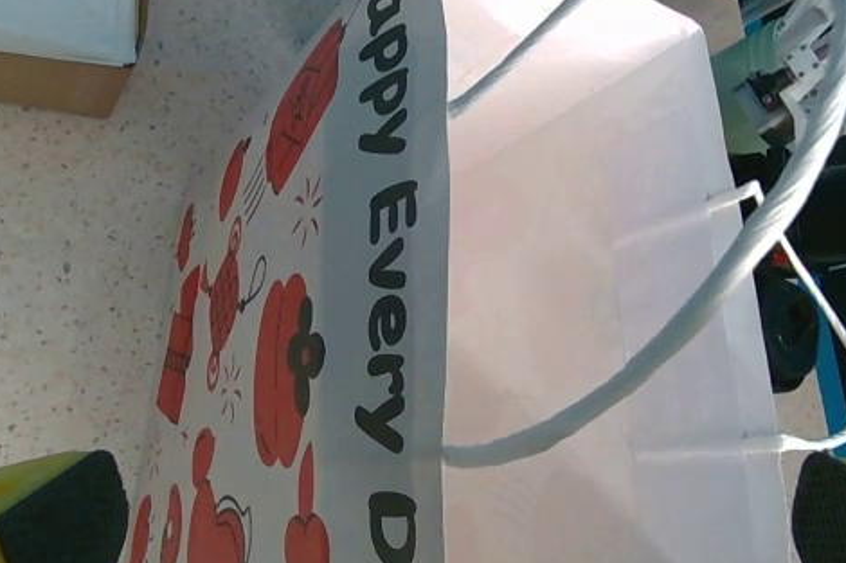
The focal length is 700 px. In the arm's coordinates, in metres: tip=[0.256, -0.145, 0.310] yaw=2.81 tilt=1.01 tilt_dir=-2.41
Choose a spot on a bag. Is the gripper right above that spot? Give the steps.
Bag: at (593, 344)
Spot straight below the gripper: (63, 492)
Gap right in the image ≈ 0.141 m
Gap up in the image ≈ 0.055 m
Image right, in the arm's axes = (cos(yaw), sin(yaw)) = (cos(2.81), sin(2.81)) = (-0.946, 0.326)
Image up, in the arm's axes = (-sin(yaw), cos(yaw)) = (-0.326, -0.946)
Move = gap right * image right + gap up * image up = 0.141 * (-0.946, 0.326) + 0.055 * (-0.326, -0.946) = (-0.151, -0.006) m
Goal = tip + move = (0.256, -0.145) + (-0.151, -0.006) = (0.105, -0.151) m
Distance to move = sqrt((-0.151)^2 + (-0.006)^2) = 0.151 m
Lined up (within 0.02 m)? 0.151 >= 0.02, so no
